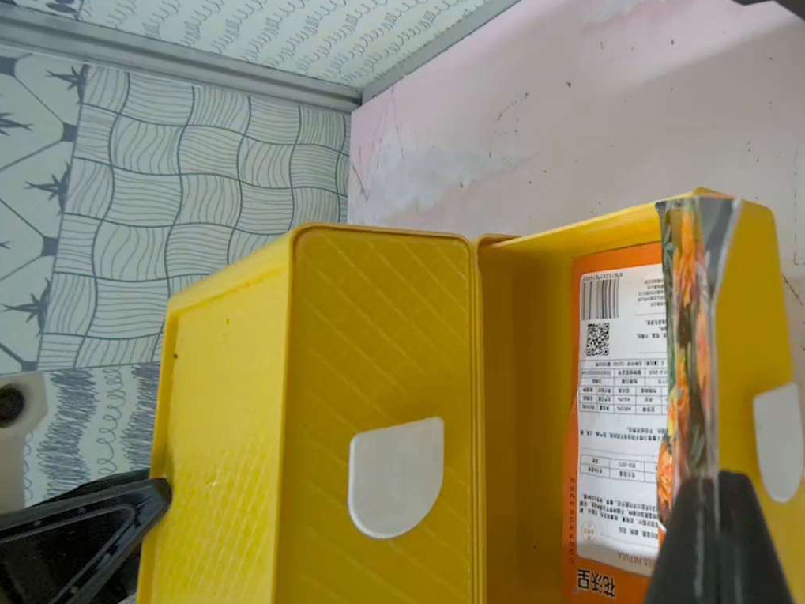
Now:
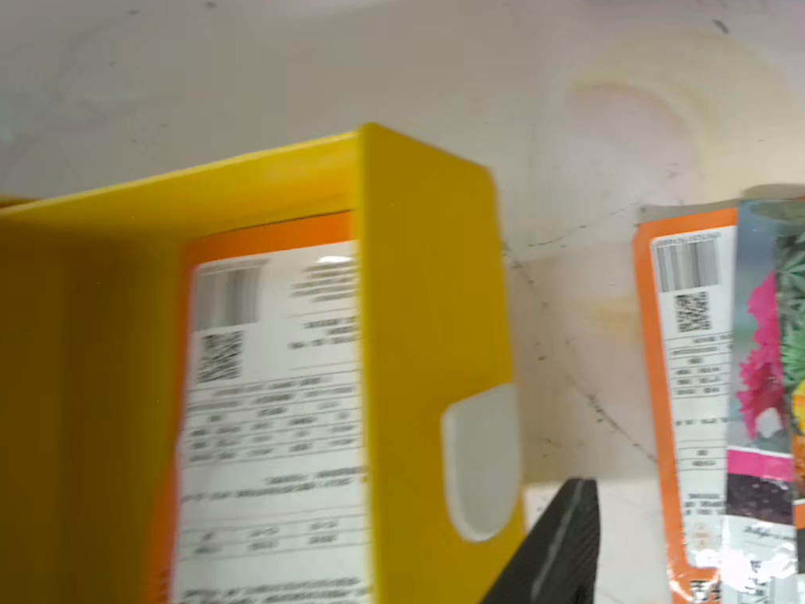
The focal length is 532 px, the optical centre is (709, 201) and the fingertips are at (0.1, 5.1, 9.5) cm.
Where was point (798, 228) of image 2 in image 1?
out of view
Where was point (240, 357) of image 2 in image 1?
[609, 341]
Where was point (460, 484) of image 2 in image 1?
[764, 457]
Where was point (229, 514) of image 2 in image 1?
[607, 448]
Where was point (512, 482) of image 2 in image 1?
[798, 464]
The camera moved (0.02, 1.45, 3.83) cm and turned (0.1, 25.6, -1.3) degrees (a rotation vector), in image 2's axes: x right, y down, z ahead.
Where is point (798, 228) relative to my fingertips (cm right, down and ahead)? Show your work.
In image 1: out of view, so can't triangulate
Depth: about 24.3 cm
Right of the camera = (x - centre x) * depth / focal length = (798 - 709) * 24.3 / 532 = 4.1 cm
Down from the camera = (y - centre y) * depth / focal length = (228 - 201) * 24.3 / 532 = 1.2 cm
From the fingertips = (right, down, depth) - fingertips = (4.1, 1.2, 24.3) - (0.1, 5.1, 9.5) = (4.0, -3.9, 14.8) cm
Between the fingers? no
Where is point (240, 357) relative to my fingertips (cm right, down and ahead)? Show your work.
In image 1: (609, 341)
Lens distortion: small
Corrected for the turn = (609, 341) rotated by (-0.1, -25.6, 1.3) degrees = (315, 367)
Parallax in x = 315 - 240 = 75 px
Pixels from centre = 315 - 709 = -394 px
Depth = (focal length * move right - pixels from centre * move ahead) / parallax = (532 * 0.02 - (-394) * 3.83) / 75 = (10.64 - (-1509.02)) / 75 = 1519.66 / 75 = 20.3 cm
Right of the camera: about -18.0 cm
Down from the camera: about 5.6 cm
From the fingertips = (right, down, depth) - fingertips = (-18.0, 5.6, 20.3) - (0.1, 5.1, 9.5) = (-18.1, 0.5, 10.8) cm
Between the fingers? no
